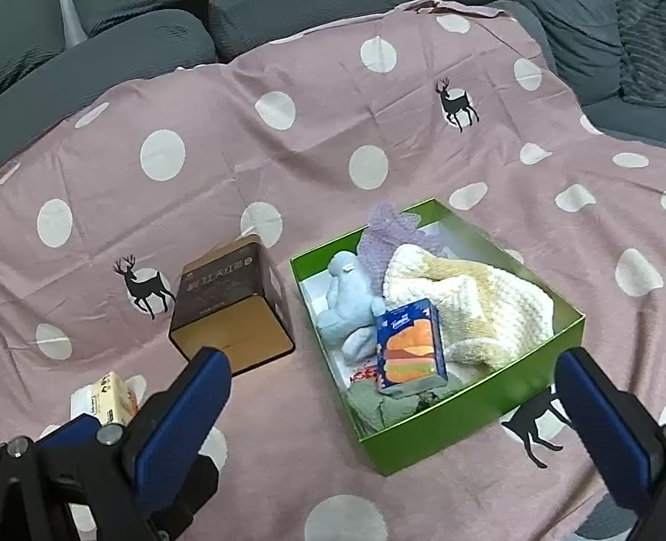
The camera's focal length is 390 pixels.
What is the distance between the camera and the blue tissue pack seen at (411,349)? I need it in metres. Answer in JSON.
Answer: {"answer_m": 0.294}
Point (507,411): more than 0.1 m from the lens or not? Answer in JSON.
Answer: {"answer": true}
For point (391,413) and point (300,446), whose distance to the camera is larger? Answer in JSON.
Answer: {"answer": "point (300,446)"}
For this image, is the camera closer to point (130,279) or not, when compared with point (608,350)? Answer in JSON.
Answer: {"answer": false}
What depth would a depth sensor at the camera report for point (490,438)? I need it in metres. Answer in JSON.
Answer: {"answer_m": 0.295}
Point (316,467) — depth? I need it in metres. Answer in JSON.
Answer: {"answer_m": 0.320}
